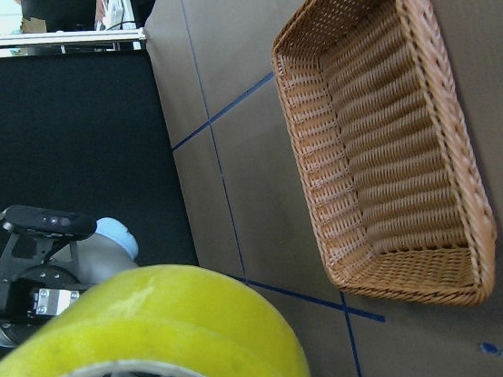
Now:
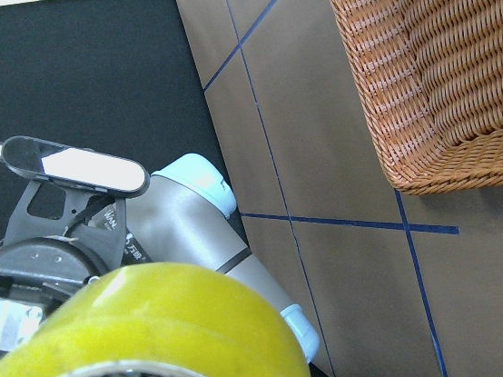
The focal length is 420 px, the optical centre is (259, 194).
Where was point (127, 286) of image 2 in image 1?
on the gripper
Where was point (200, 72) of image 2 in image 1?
[170, 133]
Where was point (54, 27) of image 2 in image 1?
[32, 83]
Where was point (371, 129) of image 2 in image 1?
[316, 233]
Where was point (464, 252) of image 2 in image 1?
[388, 338]
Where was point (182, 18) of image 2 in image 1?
[156, 82]
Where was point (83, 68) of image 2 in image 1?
[57, 122]
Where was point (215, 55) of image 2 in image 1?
[186, 123]
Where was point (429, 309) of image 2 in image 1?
out of view
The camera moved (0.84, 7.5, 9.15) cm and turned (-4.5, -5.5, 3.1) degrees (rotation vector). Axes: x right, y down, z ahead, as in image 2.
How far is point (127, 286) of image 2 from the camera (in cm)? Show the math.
In image 1: it moves with the camera, so can't triangulate
Depth: about 13.1 cm
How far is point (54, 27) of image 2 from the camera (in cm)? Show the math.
In image 1: (32, 83)
Lens distortion: small
With the camera's turn undone = (32, 83) rotated by (4.5, 5.5, -3.1) degrees = (71, 64)
Shift in y = 64 - 27 = 37 px
Pixels from centre = 64 - 194 = -130 px
Depth = (focal length * move down - pixels from centre * move ahead) / shift = (420 * 7.5 - (-130) * 9.15) / 37 = (3150 - (-1189.5)) / 37 = 4339.5 / 37 = 117.3 cm
